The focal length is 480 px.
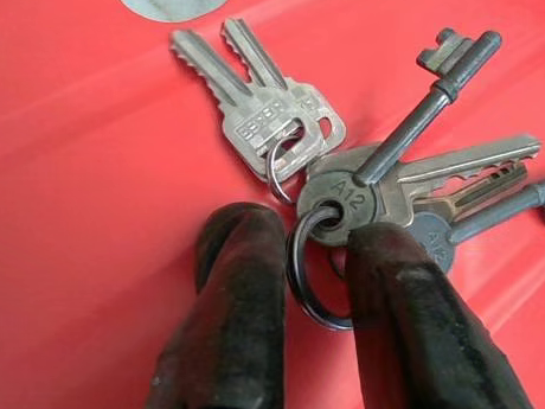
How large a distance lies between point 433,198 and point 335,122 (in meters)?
0.032

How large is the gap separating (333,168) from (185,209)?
0.121ft

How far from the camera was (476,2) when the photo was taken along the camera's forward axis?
6.01 inches

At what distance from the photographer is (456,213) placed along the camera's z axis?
0.122 metres

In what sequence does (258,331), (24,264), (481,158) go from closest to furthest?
(258,331)
(24,264)
(481,158)

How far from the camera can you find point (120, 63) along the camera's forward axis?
0.378 feet

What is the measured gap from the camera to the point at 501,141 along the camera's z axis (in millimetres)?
123

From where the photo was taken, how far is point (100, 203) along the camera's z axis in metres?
0.104

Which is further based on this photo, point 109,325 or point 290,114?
point 290,114

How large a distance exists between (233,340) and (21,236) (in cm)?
6.2

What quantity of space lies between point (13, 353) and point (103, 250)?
2.6 cm

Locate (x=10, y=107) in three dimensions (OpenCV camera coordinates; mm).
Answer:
(-58, -21, 106)

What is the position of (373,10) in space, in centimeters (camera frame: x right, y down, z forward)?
(3.0, -5.7, 14.1)

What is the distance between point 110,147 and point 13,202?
0.023m

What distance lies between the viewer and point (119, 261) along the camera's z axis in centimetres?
10.1

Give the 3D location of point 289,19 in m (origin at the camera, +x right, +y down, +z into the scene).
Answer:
(0.005, -0.051, 0.132)

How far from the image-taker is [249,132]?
0.115m

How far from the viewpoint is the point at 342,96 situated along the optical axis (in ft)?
0.422

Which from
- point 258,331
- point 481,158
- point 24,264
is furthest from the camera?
point 481,158

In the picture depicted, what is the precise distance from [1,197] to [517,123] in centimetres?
14.0

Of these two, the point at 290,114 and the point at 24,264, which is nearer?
the point at 24,264

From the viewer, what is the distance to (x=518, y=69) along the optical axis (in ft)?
0.495

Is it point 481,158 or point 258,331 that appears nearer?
point 258,331
